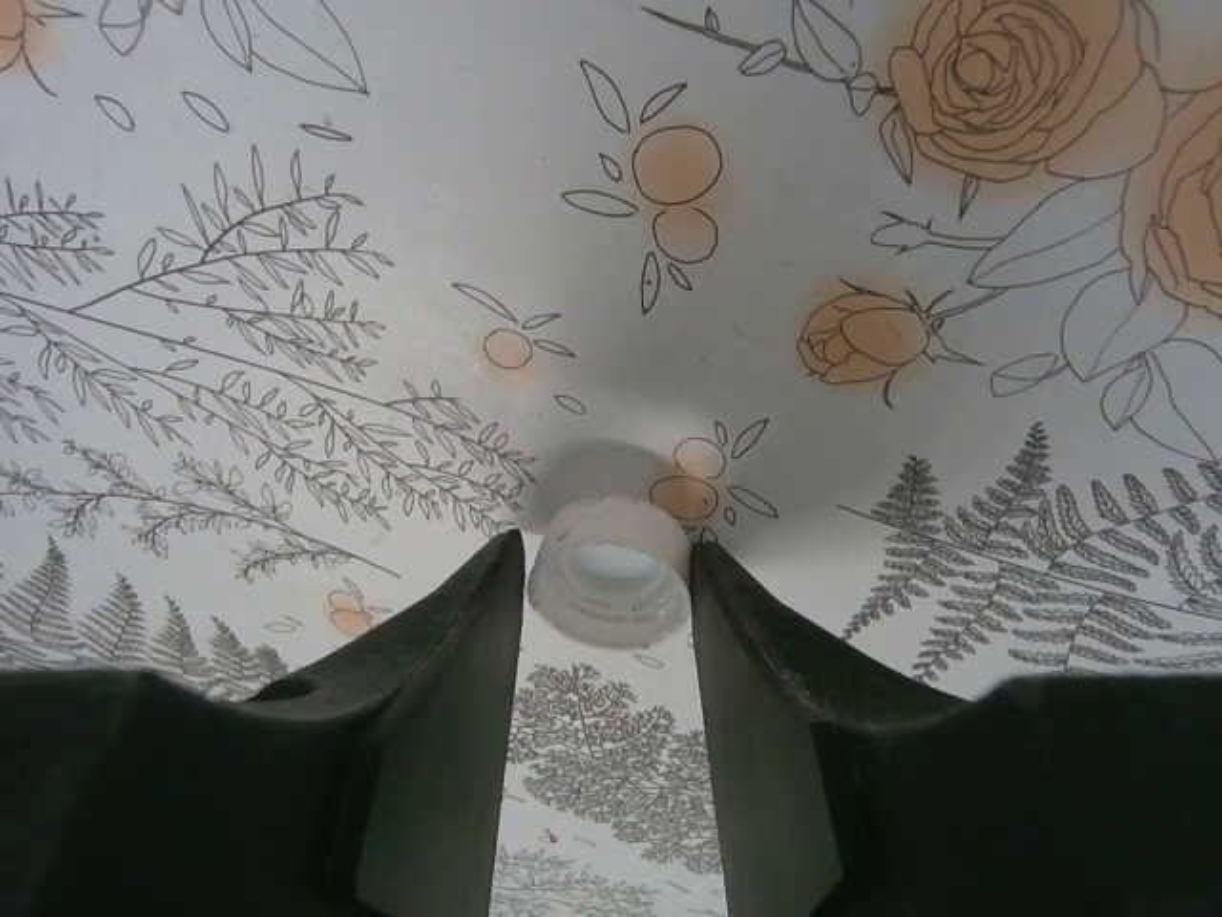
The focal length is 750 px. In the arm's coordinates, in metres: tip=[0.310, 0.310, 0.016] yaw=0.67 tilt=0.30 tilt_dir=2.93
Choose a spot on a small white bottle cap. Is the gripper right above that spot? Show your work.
Small white bottle cap: at (608, 577)
Spot straight below the gripper: (605, 552)
Gap right in the image ~ 0.002 m
Gap up in the image ~ 0.000 m
Image right, in the arm's axes = (cos(yaw), sin(yaw)) = (cos(0.67), sin(0.67)) = (0.784, 0.621)
Image up, in the arm's axes = (-sin(yaw), cos(yaw)) = (-0.621, 0.784)
Move = gap right * image right + gap up * image up = 0.002 * (0.784, 0.621) + 0.000 * (-0.621, 0.784) = (0.002, 0.001) m
New position = tip + move = (0.310, 0.310) + (0.002, 0.001) = (0.312, 0.311) m
Distance to move = sqrt(0.002**2 + 0.001**2) = 0.002 m
Lined up (within 0.02 m)? 0.002 < 0.02, so yes
